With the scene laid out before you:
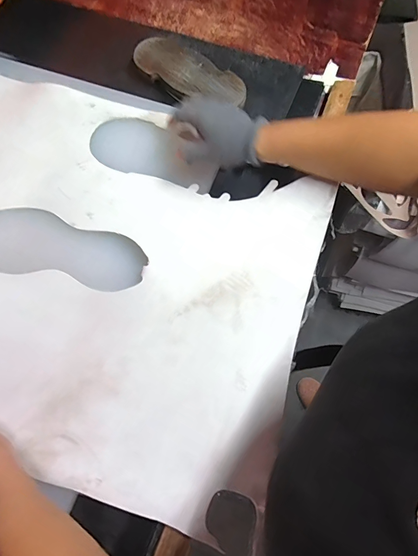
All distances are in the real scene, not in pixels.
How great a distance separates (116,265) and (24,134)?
25.7 cm

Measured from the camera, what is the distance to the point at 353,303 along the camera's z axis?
125.2 cm

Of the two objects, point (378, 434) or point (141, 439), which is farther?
point (141, 439)

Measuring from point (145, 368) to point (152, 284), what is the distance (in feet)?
0.33

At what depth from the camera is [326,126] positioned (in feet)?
1.23

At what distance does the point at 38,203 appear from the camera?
49.6 centimetres

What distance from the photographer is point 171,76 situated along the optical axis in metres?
0.57

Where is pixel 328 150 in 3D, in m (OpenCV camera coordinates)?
(0.130, -0.139, 0.389)

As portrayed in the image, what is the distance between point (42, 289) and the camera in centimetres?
45.6

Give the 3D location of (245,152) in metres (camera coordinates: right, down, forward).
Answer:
(0.043, -0.146, 0.418)

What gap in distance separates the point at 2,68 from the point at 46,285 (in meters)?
0.39

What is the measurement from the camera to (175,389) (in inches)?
16.30

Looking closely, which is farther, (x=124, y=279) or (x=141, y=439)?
(x=124, y=279)

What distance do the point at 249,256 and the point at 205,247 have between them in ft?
0.18

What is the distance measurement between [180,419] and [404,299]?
96.9 cm

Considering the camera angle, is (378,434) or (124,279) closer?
(378,434)

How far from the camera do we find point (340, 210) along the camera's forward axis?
80.4cm

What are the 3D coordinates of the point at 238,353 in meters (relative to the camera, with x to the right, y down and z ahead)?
(0.035, 0.090, 0.428)

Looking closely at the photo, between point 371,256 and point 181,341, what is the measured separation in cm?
71.2

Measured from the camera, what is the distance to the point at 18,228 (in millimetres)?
487

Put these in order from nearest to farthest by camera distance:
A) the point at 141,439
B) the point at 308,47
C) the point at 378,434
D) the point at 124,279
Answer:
the point at 378,434 → the point at 141,439 → the point at 124,279 → the point at 308,47

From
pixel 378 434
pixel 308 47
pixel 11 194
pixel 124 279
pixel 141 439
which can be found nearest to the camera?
pixel 378 434

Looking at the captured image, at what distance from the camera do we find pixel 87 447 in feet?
1.30
